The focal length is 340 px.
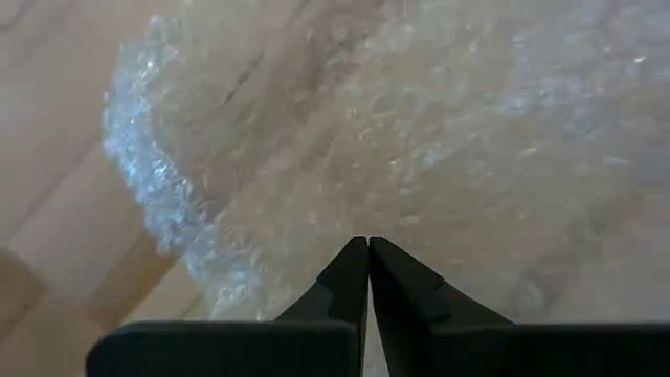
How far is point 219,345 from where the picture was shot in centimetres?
3.5

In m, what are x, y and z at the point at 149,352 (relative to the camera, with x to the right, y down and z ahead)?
(-0.020, 0.017, 0.035)

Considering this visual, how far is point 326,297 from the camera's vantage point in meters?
0.065

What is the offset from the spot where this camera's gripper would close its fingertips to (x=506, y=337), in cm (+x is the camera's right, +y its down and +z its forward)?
(0.8, -0.3, -7.3)

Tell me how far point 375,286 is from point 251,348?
62mm

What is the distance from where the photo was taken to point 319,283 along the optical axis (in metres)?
0.072

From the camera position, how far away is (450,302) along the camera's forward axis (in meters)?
0.064

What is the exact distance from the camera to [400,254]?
89 millimetres

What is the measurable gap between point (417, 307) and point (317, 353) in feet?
0.108

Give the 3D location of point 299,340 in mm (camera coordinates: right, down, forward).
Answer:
(-4, 15, 34)

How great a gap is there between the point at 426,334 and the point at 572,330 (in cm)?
2.7

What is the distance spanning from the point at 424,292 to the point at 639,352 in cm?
3.6

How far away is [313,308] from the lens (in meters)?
0.062

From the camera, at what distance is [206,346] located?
3.5cm

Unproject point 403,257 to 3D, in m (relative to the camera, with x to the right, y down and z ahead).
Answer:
(0.017, 0.017, 0.088)

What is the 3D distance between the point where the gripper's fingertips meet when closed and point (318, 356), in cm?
7.5

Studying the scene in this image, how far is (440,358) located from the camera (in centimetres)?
5.3

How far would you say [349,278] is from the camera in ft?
0.245
